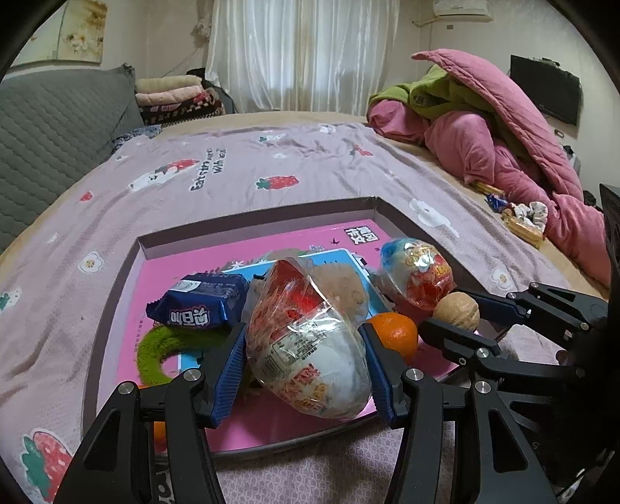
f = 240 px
> please estimate depth for the wrapped egg seen at x=310, y=349
(Unit: mm) No need to be exact. Digits only.
85
> please estimate depth for the bed seen at x=271, y=163
(Unit: mm) No need to be exact. Digits only.
463
> please estimate depth for the tray seen at x=116, y=310
(Unit: mm) No need to be exact. Digits only.
157
> please estimate depth for the surface at x=466, y=357
(Unit: mm) No need to be exact. Digits only.
98
> please estimate depth for the surface at x=181, y=322
(Unit: mm) No need to be exact. Digits only.
141
